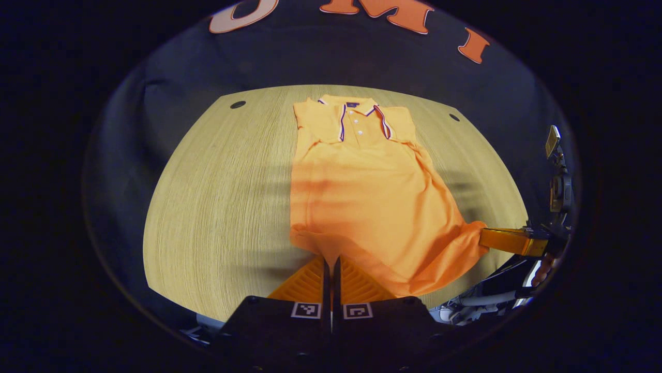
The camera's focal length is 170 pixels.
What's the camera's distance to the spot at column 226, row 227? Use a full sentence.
Measured from the camera, the spot at column 226, row 227 is 0.218 m away.
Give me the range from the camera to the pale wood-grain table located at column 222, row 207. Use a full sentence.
In this image, the depth of the pale wood-grain table located at column 222, row 207 is roughly 0.235 m.
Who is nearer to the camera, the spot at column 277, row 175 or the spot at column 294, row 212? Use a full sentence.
Out of the spot at column 277, row 175 and the spot at column 294, row 212, closest to the camera is the spot at column 294, row 212.
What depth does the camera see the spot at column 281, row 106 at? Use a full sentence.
The range from the camera to the spot at column 281, row 106 is 0.422 m.
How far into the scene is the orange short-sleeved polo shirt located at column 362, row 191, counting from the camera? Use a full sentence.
The distance between the lens and the orange short-sleeved polo shirt located at column 362, row 191 is 0.264 m.
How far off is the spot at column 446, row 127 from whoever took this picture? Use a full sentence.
Along the camera's viewing axis, the spot at column 446, row 127 is 0.445 m out.
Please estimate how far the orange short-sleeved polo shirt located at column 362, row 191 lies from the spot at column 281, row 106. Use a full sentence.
Going straight from the orange short-sleeved polo shirt located at column 362, row 191 to the spot at column 281, row 106 covers 0.384 m.
